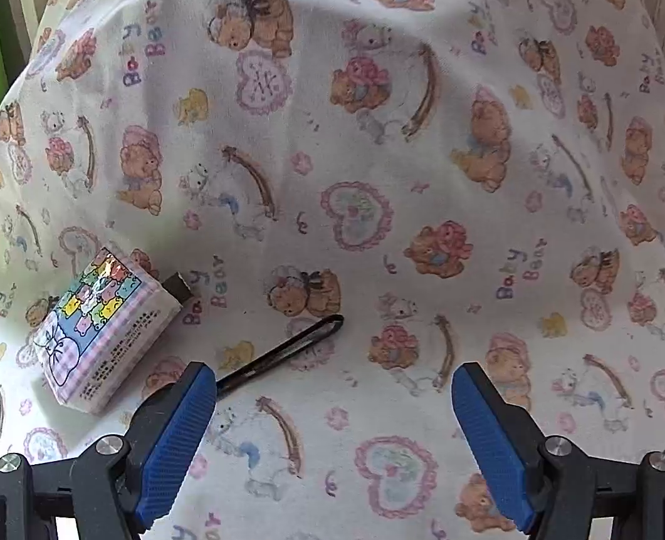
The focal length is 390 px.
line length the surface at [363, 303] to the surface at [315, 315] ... 2.5 centimetres.
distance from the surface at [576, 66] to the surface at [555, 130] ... 7.1 centimetres.
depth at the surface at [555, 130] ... 17.1 centimetres.
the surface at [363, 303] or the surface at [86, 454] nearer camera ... The surface at [86, 454].
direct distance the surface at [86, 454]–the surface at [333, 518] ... 10.1 centimetres.
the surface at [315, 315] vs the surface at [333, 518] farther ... The surface at [315, 315].
